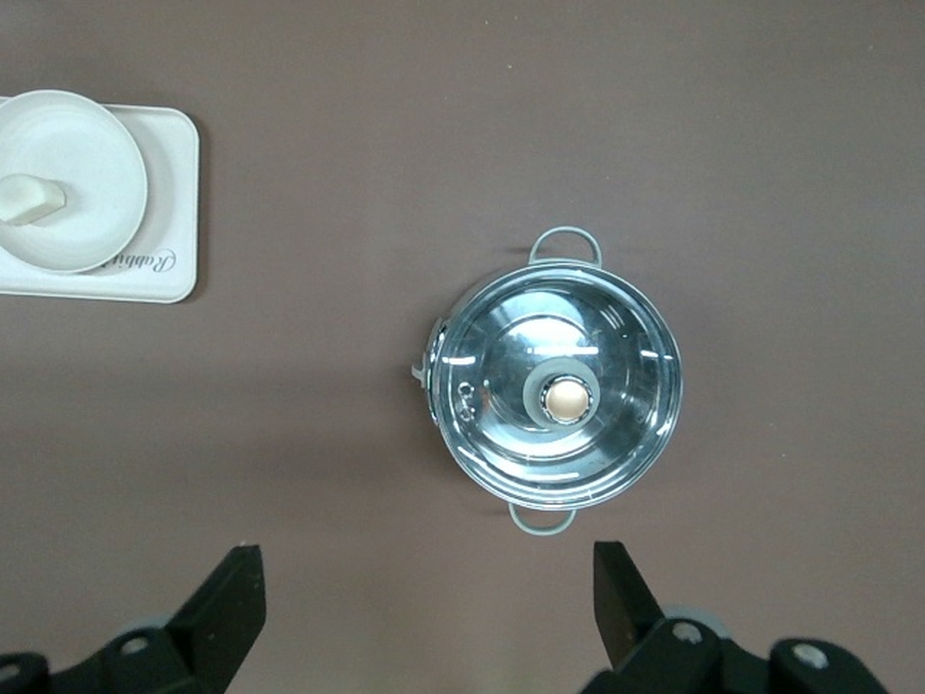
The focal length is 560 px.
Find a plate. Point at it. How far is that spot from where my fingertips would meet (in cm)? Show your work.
Where the fingertips would meet: pixel (429, 553), depth: about 16.4 cm
Plate: pixel (59, 138), depth: about 63.5 cm
Forward = object depth - fingertip depth = 63.5 - 16.4 = 47.1 cm
Right of the fingertips: about -45.5 cm
Down from the fingertips: about -30.2 cm
Straight-line distance = sqrt(forward^2 + right^2 + down^2) = sqrt(47.1^2 + (-45.5)^2 + (-30.2)^2) = 72.1 cm
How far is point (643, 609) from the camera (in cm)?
11.5
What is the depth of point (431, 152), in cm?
64.6
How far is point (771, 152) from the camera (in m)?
0.65
